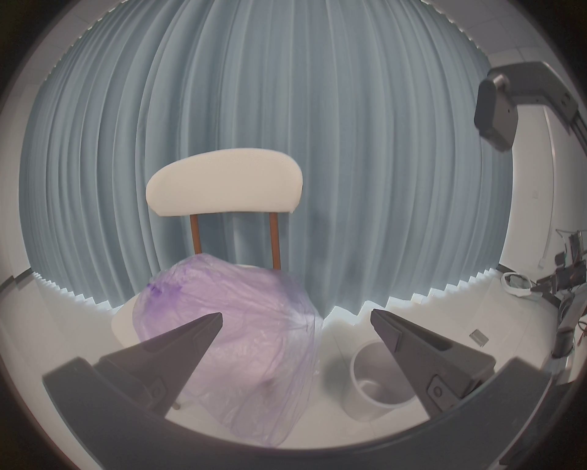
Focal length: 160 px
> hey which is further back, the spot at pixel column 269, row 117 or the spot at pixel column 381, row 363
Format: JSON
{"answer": "spot at pixel column 269, row 117"}
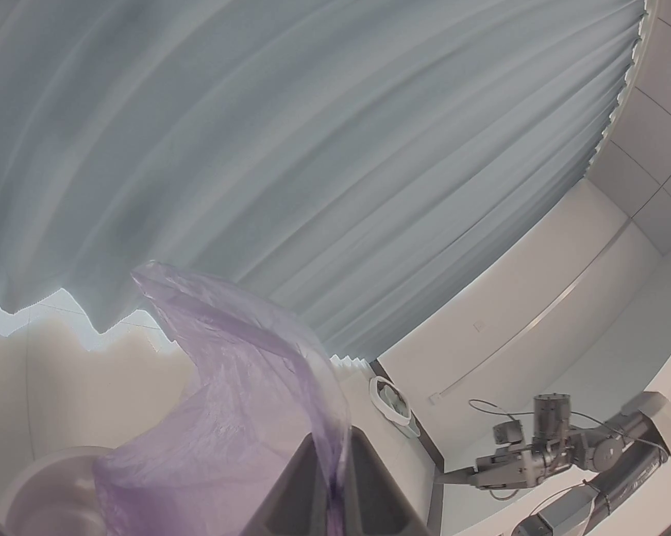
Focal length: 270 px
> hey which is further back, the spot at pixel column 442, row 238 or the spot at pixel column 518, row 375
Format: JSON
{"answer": "spot at pixel column 518, row 375"}
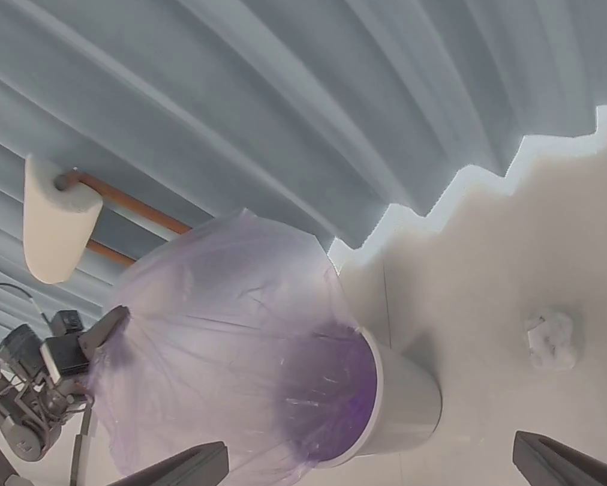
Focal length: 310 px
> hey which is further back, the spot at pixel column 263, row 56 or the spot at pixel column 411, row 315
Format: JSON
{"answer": "spot at pixel column 411, row 315"}
